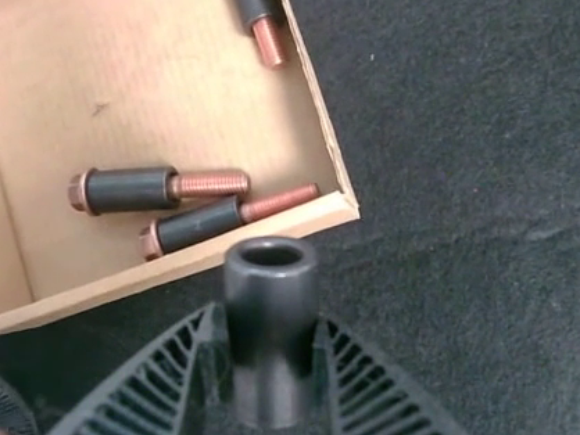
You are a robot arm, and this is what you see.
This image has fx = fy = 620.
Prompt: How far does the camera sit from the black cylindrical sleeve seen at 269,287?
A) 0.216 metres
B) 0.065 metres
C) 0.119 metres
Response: C

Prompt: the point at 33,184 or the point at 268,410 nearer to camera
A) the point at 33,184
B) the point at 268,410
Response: B

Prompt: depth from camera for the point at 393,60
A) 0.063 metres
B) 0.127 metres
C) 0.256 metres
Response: C

